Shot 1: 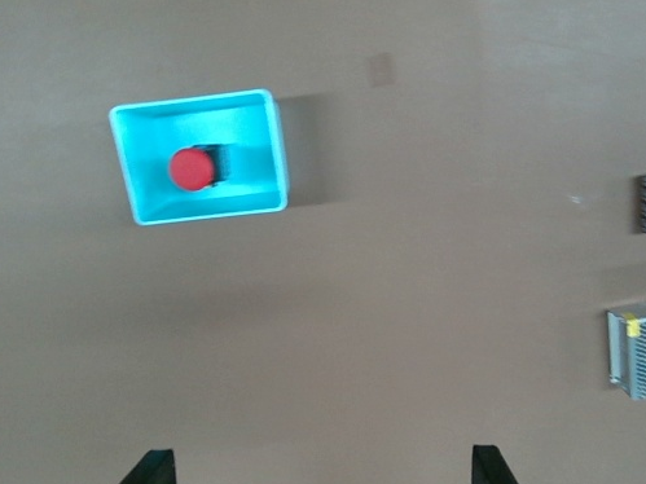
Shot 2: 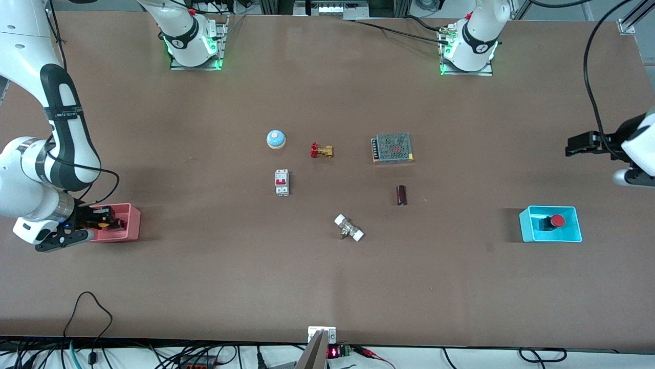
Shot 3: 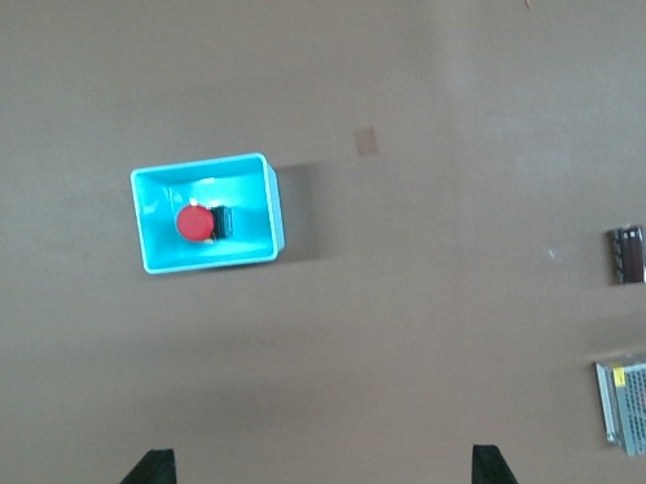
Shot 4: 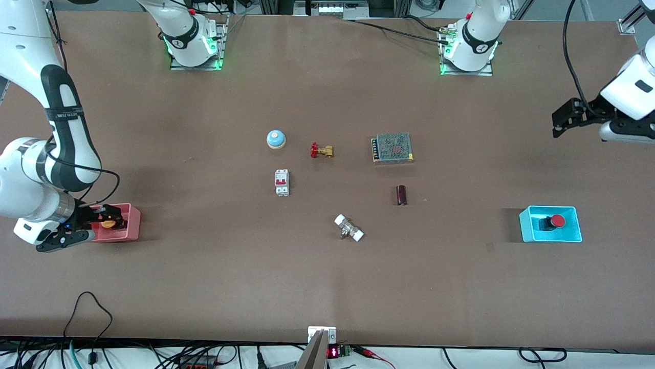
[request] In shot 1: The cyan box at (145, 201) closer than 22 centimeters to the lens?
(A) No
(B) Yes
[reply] A
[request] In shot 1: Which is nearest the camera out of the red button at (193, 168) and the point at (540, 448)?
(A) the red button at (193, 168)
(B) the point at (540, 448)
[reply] A
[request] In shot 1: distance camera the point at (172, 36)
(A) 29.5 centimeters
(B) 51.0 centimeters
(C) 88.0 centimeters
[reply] B
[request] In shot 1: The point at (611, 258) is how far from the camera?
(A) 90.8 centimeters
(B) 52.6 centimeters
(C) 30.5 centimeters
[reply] B
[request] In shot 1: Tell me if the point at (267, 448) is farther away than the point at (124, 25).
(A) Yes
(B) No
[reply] A
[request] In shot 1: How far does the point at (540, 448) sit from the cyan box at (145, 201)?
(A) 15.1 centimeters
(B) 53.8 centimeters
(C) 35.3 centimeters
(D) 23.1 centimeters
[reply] B
